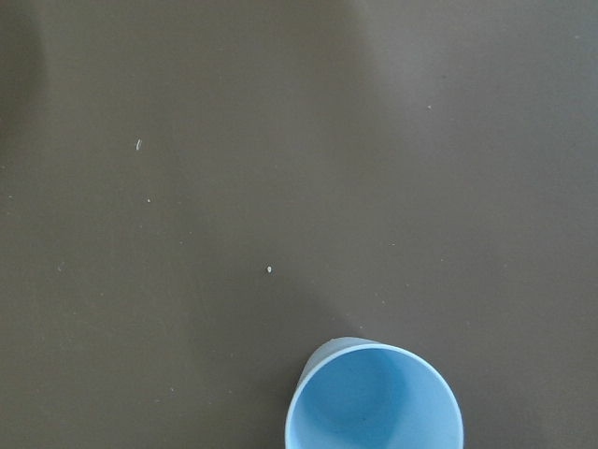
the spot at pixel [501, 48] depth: 296mm
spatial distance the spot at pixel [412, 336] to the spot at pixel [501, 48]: 204mm
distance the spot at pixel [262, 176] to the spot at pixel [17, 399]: 204mm
